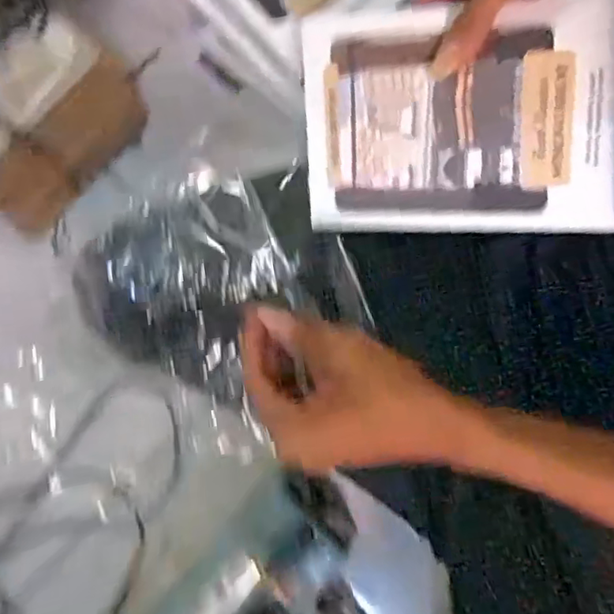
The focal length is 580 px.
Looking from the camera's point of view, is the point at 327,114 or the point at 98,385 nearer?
the point at 327,114

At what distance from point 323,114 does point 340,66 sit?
0.033 m

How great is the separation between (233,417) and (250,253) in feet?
0.452

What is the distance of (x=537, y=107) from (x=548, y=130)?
1.6 centimetres

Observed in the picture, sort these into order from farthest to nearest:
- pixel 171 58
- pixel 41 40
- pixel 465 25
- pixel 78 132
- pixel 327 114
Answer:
pixel 171 58 → pixel 78 132 → pixel 41 40 → pixel 327 114 → pixel 465 25

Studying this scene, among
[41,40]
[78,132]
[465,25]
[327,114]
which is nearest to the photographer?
[465,25]

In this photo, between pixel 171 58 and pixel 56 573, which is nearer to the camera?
pixel 56 573

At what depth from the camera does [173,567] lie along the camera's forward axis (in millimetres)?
485

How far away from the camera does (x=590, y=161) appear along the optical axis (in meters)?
0.349

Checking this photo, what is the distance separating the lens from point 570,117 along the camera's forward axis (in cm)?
34.6

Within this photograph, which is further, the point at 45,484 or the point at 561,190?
the point at 45,484

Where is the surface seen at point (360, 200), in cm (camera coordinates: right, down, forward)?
(3.6, -7.6, 39.2)

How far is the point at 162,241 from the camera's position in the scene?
41.7 cm

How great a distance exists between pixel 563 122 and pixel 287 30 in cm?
20.0

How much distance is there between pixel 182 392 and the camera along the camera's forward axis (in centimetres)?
50.4

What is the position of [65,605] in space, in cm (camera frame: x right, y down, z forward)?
(-19.4, 23.2, 50.1)

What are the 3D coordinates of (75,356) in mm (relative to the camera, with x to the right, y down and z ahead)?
(-206, 38, 524)

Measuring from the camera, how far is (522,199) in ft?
1.199

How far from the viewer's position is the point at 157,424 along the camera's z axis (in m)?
0.508

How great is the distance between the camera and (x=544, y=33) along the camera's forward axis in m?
0.328

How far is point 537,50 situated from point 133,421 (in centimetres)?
42.1

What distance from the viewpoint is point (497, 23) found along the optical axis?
1.071ft

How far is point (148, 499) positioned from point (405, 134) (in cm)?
35.9
